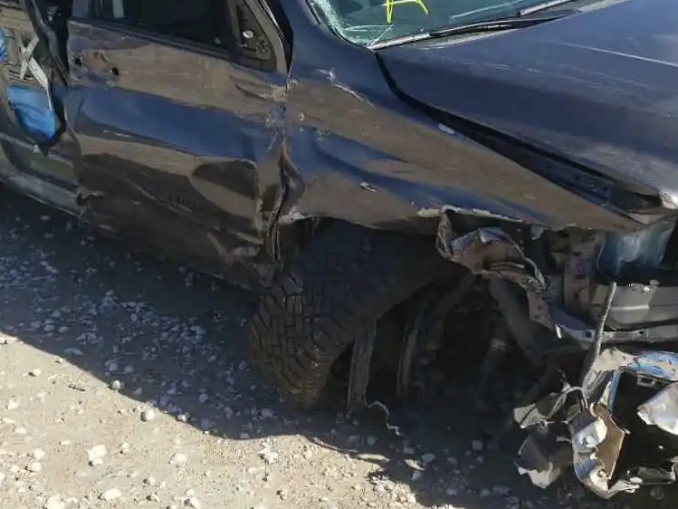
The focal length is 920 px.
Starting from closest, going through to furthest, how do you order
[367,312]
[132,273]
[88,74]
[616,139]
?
[616,139]
[367,312]
[88,74]
[132,273]

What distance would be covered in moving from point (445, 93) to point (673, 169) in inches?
26.2

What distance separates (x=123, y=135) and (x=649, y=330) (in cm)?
212

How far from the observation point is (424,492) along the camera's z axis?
301cm

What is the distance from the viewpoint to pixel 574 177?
2.34m

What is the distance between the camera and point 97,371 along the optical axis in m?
3.74

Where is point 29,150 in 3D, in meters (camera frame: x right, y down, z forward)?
(-1.50, -0.50, 4.42)

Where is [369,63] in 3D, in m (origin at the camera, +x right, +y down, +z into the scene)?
(0.09, -0.58, 2.77)

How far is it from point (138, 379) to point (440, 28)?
181 cm

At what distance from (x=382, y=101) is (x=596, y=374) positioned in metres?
0.97

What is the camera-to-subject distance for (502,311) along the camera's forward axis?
274 centimetres

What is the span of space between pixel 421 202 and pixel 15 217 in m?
3.56

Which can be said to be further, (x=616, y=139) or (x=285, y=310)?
(x=285, y=310)

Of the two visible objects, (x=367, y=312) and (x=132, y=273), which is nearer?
(x=367, y=312)

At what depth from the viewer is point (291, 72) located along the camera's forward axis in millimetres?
2931

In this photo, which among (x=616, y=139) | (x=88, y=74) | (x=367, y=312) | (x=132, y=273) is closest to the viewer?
(x=616, y=139)

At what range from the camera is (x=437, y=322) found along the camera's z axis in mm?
3064

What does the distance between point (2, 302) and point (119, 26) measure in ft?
5.16

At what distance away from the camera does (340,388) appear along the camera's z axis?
3412 mm

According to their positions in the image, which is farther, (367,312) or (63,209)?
(63,209)

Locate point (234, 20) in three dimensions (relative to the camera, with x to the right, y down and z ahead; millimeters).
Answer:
(-358, -805, 3126)

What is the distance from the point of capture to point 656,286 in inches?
96.3

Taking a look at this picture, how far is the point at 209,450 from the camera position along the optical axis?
3.23 metres
